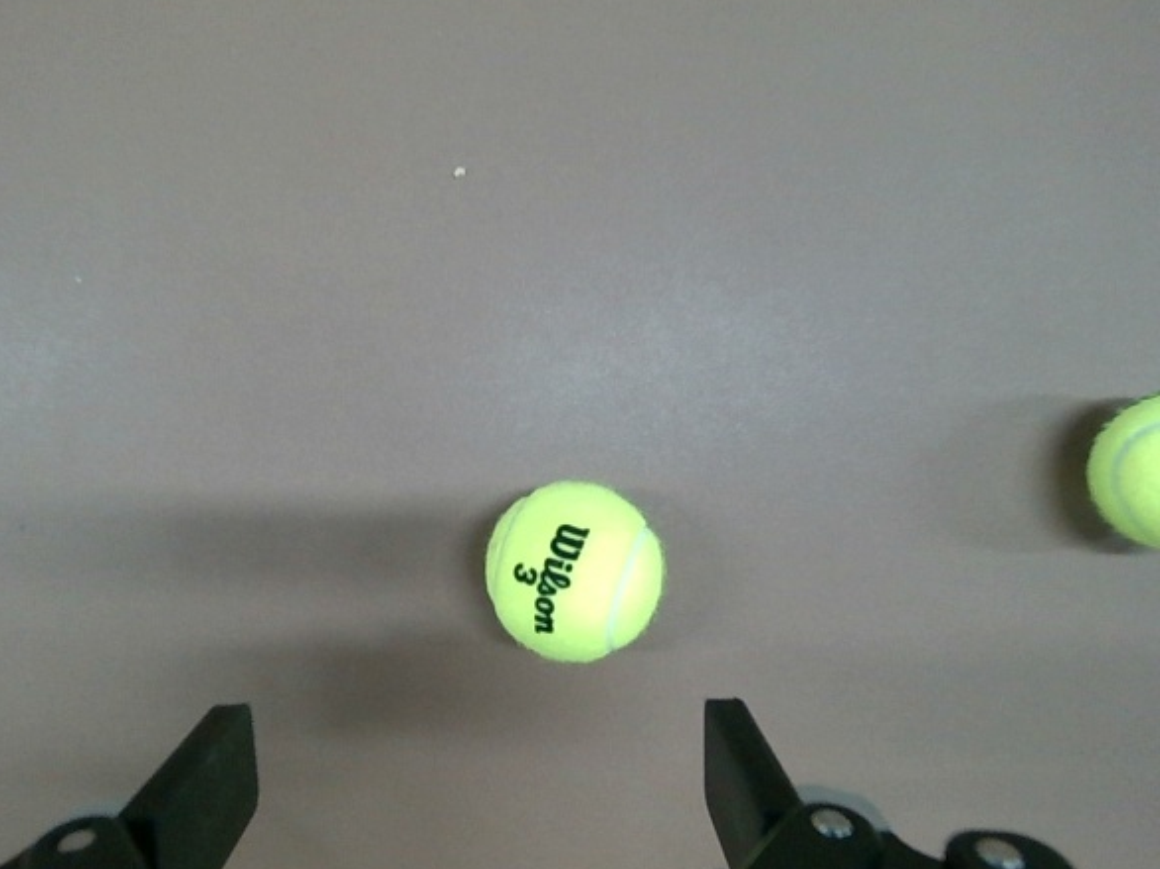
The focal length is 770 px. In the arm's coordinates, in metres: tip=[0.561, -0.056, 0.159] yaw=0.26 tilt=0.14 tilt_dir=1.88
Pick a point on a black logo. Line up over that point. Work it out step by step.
Black logo: at (547, 580)
Where the gripper would land: (501, 611)
Error right in the picture ~ 0.017 m
Error up in the picture ~ 0.013 m
Picture right, in the arm's axes = (cos(yaw), sin(yaw)) = (cos(0.26), sin(0.26)) = (0.966, 0.257)
Picture up, in the arm's axes = (-sin(yaw), cos(yaw)) = (-0.257, 0.966)
Move = error right * picture right + error up * picture up = 0.017 * (0.966, 0.257) + 0.013 * (-0.257, 0.966) = (0.013, 0.017) m
Goal = tip + move = (0.561, -0.056) + (0.013, 0.017) = (0.574, -0.039) m
Length of the move = sqrt(0.013**2 + 0.017**2) = 0.021 m
Lined up before the move (within 0.02 m)? 0.021 >= 0.02, so no
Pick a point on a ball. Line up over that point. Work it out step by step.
Ball: at (573, 551)
Where the gripper would land: (501, 611)
Error right in the picture ~ 0.027 m
Error up in the picture ~ 0.023 m
Picture right, in the arm's axes = (cos(yaw), sin(yaw)) = (cos(0.26), sin(0.26)) = (0.966, 0.257)
Picture up, in the arm's axes = (-sin(yaw), cos(yaw)) = (-0.257, 0.966)
Move = error right * picture right + error up * picture up = 0.027 * (0.966, 0.257) + 0.023 * (-0.257, 0.966) = (0.020, 0.029) m
Goal = tip + move = (0.561, -0.056) + (0.020, 0.029) = (0.581, -0.027) m
Length of the move = sqrt(0.020**2 + 0.029**2) = 0.035 m
Lined up before the move (within 0.02 m)? 0.035 >= 0.02, so no
